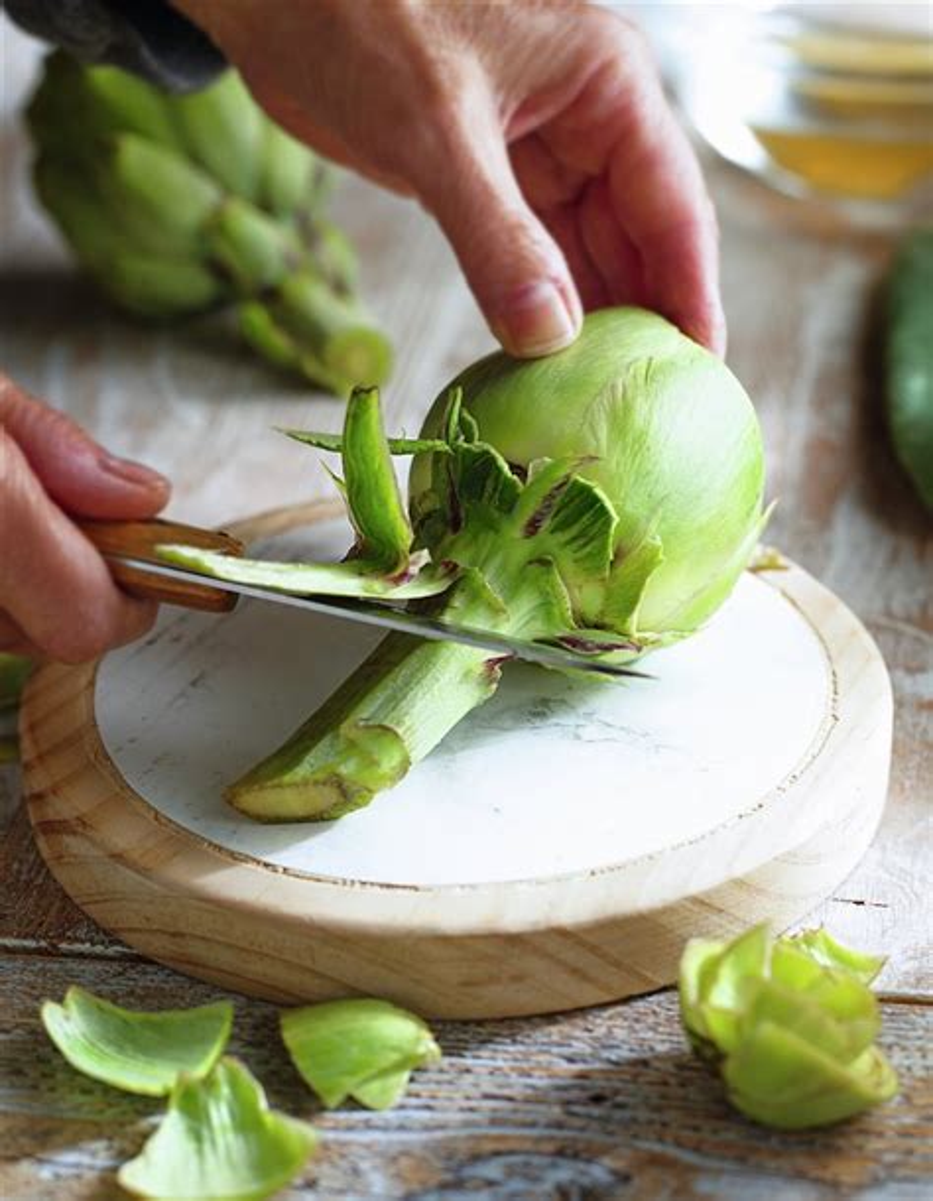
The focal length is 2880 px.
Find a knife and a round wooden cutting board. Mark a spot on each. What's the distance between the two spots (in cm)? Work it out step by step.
Knife: pixel (225, 593), depth ≈ 68.0 cm
Round wooden cutting board: pixel (477, 820), depth ≈ 66.4 cm
Difference across the image ≈ 7.9 cm
Depth difference = 68.0 − 66.4 = 1.6 cm
Total distance = √(difference across the image² + depth difference²) = √(7.9² + 1.6²) = 8.1 cm
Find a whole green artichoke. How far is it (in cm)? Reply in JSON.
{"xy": [203, 213], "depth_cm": 99.6}
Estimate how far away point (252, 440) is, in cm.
93.3
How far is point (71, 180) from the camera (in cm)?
100.7
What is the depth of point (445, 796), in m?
0.672
